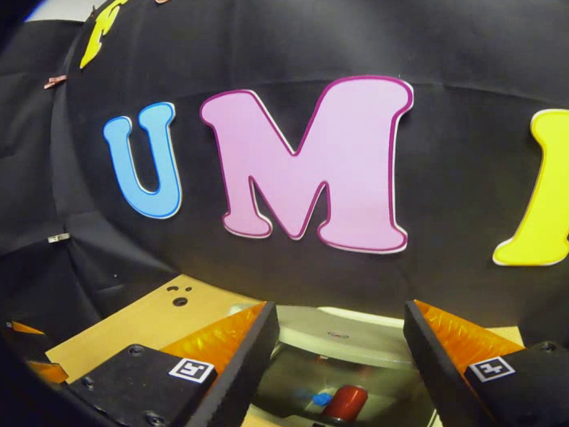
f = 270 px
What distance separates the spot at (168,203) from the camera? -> 56.4 centimeters.
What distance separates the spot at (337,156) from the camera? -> 33.9 centimeters.
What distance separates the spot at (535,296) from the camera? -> 29.6 centimeters.
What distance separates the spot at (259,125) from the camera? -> 37.2 centimeters.
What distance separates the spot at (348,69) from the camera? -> 28.1 centimeters.
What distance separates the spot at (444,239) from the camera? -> 33.1 centimeters.
